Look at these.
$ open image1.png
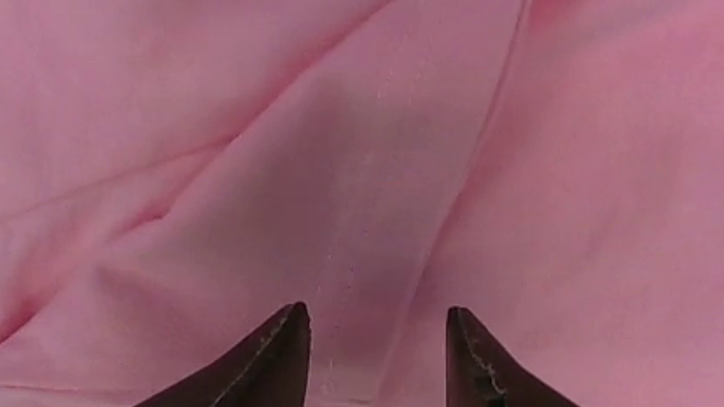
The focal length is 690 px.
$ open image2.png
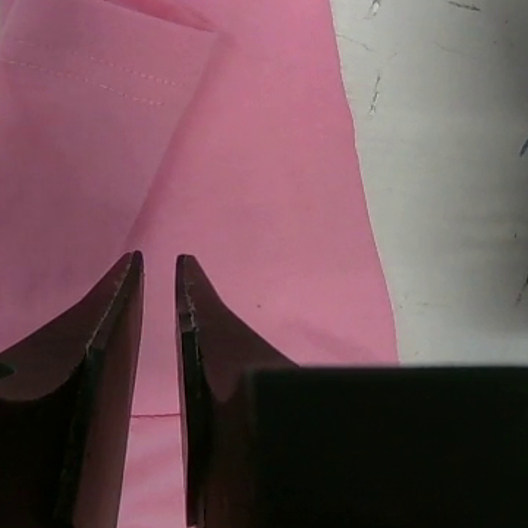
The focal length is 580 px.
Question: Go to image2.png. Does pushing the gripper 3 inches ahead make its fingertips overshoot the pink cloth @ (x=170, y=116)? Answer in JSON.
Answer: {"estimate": true}

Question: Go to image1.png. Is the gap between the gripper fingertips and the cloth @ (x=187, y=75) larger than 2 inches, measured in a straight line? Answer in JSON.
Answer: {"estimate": true}

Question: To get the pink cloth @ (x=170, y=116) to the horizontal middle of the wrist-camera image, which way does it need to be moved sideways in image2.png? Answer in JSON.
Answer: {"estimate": "right"}

